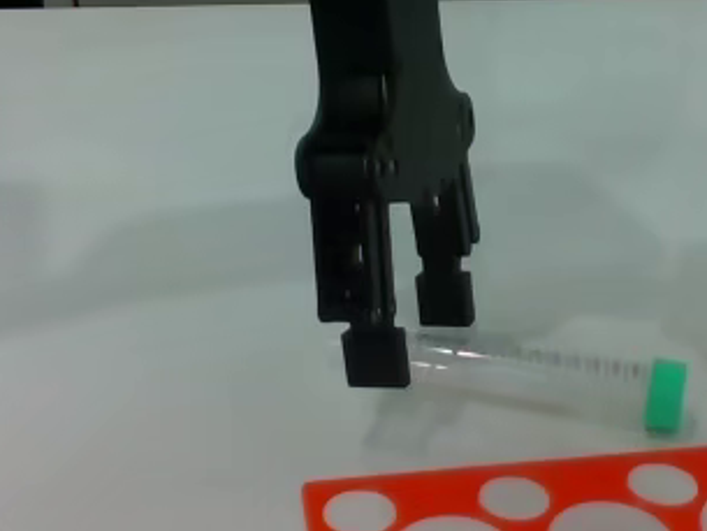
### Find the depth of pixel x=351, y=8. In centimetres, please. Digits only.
39.5

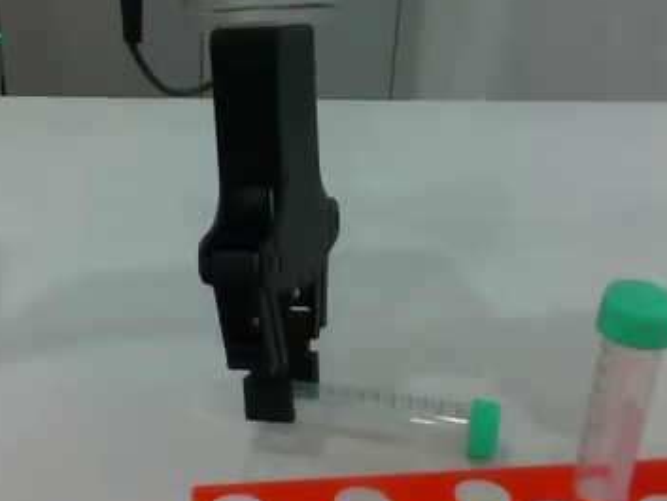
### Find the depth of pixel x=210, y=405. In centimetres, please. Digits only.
46.6

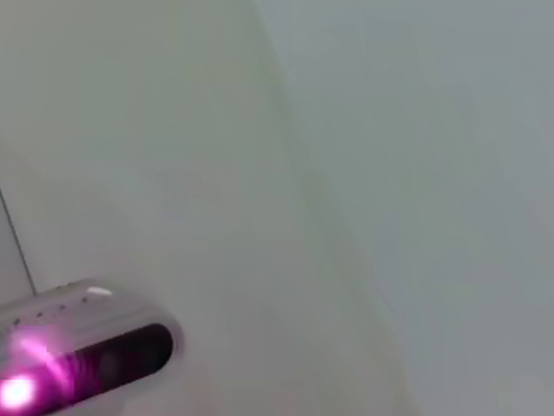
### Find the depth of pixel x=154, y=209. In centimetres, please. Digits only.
95.8

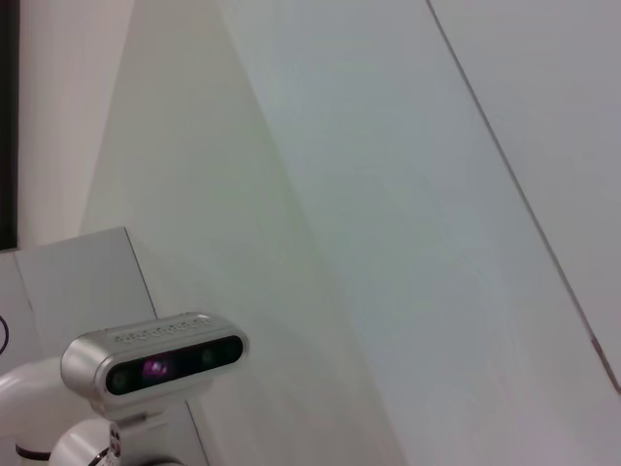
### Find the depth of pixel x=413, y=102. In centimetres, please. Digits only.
54.7

